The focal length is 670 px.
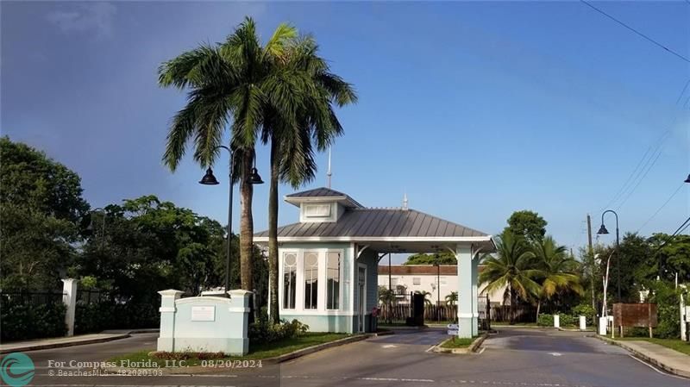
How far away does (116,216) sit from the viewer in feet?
167

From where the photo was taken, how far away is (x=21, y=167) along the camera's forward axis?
145ft

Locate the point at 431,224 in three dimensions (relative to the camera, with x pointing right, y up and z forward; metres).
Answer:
(3.66, -1.31, 28.28)

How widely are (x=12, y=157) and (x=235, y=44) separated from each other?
2925 cm

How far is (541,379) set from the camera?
48.3ft

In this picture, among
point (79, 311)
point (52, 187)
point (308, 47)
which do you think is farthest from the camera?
point (52, 187)

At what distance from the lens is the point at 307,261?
28.1 m

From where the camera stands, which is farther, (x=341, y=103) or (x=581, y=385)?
(x=341, y=103)

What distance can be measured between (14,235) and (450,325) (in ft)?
64.1

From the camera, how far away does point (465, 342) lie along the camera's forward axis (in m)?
23.7

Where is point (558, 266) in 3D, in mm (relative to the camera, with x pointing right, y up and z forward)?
(16727, -5745, 52438)

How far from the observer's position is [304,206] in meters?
30.2

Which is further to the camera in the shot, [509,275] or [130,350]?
[509,275]

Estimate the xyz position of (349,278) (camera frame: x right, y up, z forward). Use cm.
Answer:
(20, -353, 2766)

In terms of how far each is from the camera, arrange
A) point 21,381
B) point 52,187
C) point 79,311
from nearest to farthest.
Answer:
point 21,381 → point 79,311 → point 52,187

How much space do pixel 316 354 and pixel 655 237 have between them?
41.5 m

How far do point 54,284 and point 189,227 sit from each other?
23.0 metres

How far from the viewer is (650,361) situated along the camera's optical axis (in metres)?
20.4

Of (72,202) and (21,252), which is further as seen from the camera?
(72,202)

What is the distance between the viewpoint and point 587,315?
48.8 metres

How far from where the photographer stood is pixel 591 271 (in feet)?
171

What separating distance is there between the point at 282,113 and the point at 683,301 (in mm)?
18544

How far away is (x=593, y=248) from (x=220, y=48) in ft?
138
